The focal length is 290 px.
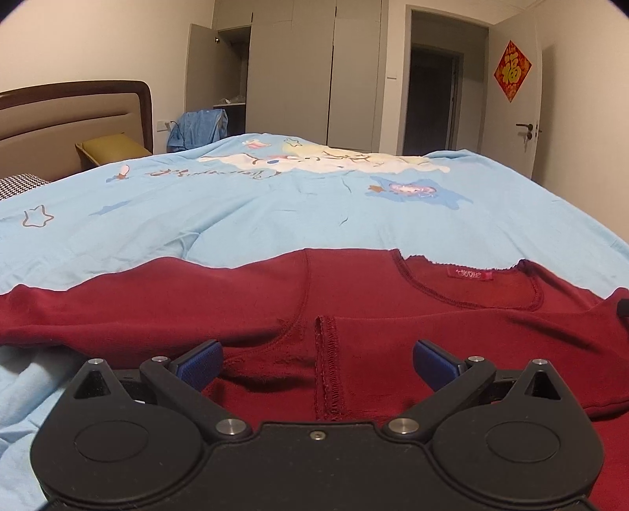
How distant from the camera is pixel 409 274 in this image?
0.941 ft

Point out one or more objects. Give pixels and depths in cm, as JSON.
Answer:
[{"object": "stitched hem", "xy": [325, 370], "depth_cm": 17.5}, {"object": "open wardrobe", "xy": [236, 79], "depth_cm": 284.4}]

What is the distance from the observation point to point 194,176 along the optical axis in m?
0.74

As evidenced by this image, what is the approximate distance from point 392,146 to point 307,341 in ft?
8.86

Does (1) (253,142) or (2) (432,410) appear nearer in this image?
(2) (432,410)

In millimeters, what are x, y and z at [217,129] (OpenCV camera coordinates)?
(-894, -1233, 2212)

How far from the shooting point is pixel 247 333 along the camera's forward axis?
0.587 feet

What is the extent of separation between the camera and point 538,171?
74.86 inches

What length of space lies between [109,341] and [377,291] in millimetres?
215

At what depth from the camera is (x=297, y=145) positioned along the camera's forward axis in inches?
54.98

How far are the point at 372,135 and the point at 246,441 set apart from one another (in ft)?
9.19

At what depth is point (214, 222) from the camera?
0.40 meters

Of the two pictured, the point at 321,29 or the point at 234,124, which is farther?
the point at 234,124

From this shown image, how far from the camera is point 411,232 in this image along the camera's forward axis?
41.5cm

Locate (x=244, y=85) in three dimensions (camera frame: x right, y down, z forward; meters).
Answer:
(-0.918, -2.243, 2.926)

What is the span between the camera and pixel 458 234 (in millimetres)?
416

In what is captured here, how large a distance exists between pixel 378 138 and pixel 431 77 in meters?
1.99

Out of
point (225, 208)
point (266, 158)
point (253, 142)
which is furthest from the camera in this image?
point (253, 142)
